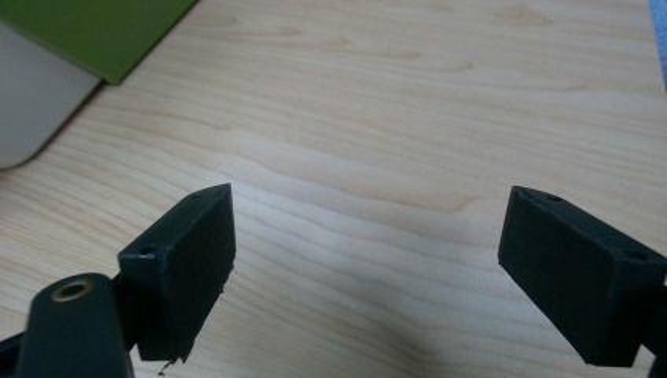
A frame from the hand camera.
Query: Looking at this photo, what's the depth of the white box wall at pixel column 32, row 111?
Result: Its depth is about 0.175 m.
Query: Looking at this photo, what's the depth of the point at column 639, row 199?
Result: Its depth is about 0.160 m.
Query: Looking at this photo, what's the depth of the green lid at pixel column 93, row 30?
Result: Its depth is about 0.189 m.
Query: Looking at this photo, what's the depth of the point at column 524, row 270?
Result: Its depth is about 0.086 m.
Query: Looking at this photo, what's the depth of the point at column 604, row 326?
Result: Its depth is about 0.064 m.
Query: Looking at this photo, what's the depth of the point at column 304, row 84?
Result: Its depth is about 0.209 m.
